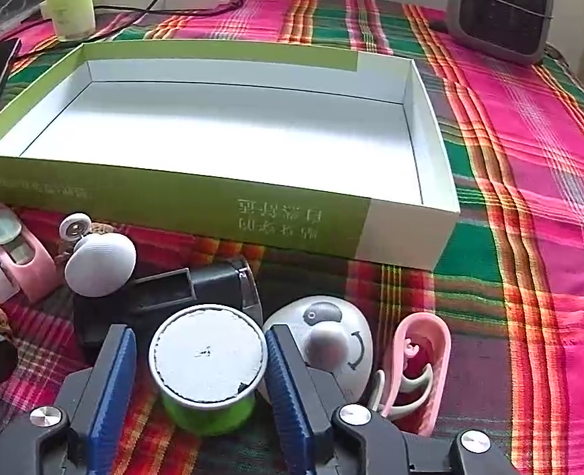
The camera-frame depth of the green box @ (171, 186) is 16.1 cm.
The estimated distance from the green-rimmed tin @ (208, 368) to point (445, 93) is 28.2 cm.
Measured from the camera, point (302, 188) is 15.3 cm away.
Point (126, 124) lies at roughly 24.1 cm from the camera.
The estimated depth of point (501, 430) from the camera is 13.0 cm.
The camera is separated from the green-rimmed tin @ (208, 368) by 10.9 cm.
